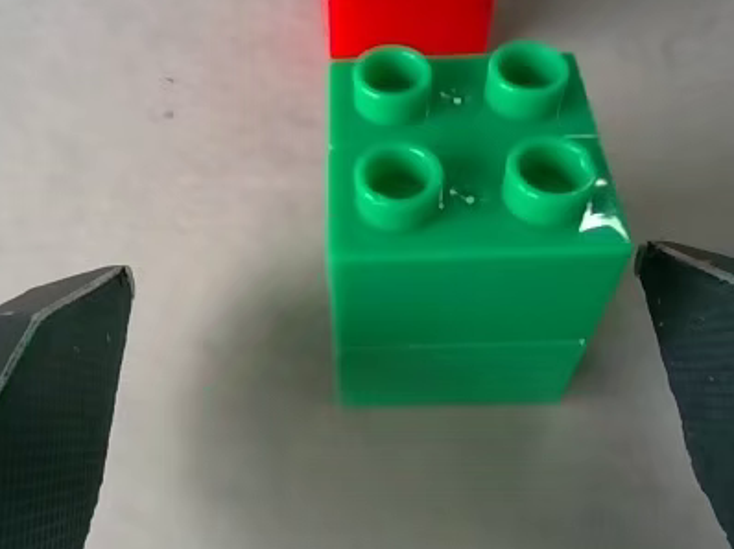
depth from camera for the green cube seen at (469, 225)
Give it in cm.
Looking through the camera, the green cube seen at (469, 225) is about 8.9 cm away.
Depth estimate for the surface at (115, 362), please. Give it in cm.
Along the camera's viewing axis, the surface at (115, 362) is 9.4 cm out.
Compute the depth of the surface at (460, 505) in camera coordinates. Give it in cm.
The distance between the lens and the surface at (460, 505) is 10.9 cm.
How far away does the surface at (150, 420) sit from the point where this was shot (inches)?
In this image, the depth of the surface at (150, 420) is roughly 4.6 in.
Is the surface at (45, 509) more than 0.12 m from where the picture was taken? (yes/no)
No.
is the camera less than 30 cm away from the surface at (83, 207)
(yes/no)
Yes.
